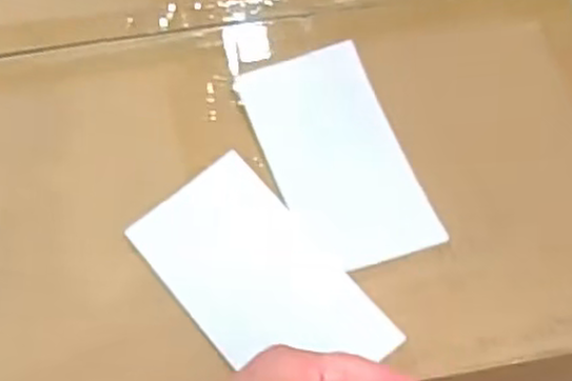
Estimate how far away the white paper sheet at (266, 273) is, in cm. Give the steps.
Edges: (203, 170), (380, 361)
Physical size ≈ 13.7 cm
Apparent size = √((380 - 203)² + (361 - 170)²) = 260 px
Focal length ≈ 780 px
Distance = focal length · physical size / apparent size = 780 · 13.7 / 260 = 41.1 cm
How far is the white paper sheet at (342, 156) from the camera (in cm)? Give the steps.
Edges: (286, 61), (387, 262)
Physical size ≈ 13.0 cm
Apparent size = √((387 - 286)² + (262 - 61)²) = 225 px
Distance = focal length · physical size / apparent size = 780 · 13.0 / 225 = 45.1 cm
